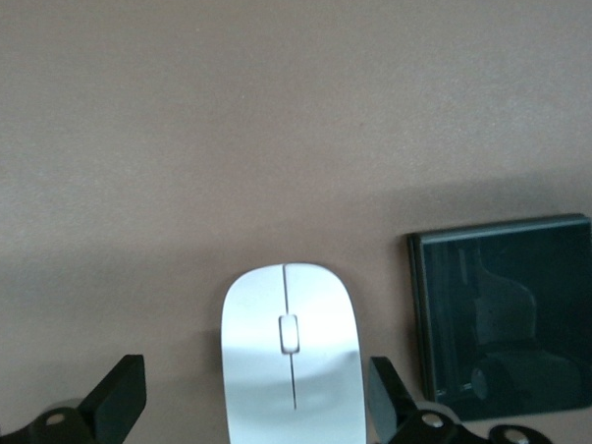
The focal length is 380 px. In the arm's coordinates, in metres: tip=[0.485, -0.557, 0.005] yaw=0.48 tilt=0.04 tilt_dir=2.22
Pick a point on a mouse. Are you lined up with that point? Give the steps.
Mouse: at (294, 365)
Going straight down, the gripper lands at: (257, 380)
Offset right in the picture ~ 0.016 m
Offset up in the picture ~ 0.012 m
Picture right, in the arm's axes = (cos(yaw), sin(yaw)) = (cos(0.48), sin(0.48)) = (0.887, 0.462)
Picture up, in the arm's axes = (-sin(yaw), cos(yaw)) = (-0.462, 0.887)
Move = offset right * picture right + offset up * picture up = 0.016 * (0.887, 0.462) + 0.012 * (-0.462, 0.887) = (0.009, 0.018) m
Goal = tip + move = (0.485, -0.557) + (0.009, 0.018) = (0.494, -0.539) m
Length of the move = sqrt(0.009**2 + 0.018**2) = 0.02012 m
Lined up (within 0.02 m)? 0.02012 >= 0.02, so no
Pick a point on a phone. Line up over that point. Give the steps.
Phone: at (504, 313)
Going straight down, the gripper lands at: (257, 380)
Offset right in the picture ~ 0.106 m
Offset up in the picture ~ 0.028 m
Picture right, in the arm's axes = (cos(yaw), sin(yaw)) = (cos(0.48), sin(0.48)) = (0.887, 0.462)
Picture up, in the arm's axes = (-sin(yaw), cos(yaw)) = (-0.462, 0.887)
Move = offset right * picture right + offset up * picture up = 0.106 * (0.887, 0.462) + 0.028 * (-0.462, 0.887) = (0.081, 0.074) m
Goal = tip + move = (0.485, -0.557) + (0.081, 0.074) = (0.566, -0.483) m
Length of the move = sqrt(0.081**2 + 0.074**2) = 0.110 m
Lined up before the move (within 0.02 m)? 0.110 >= 0.02, so no
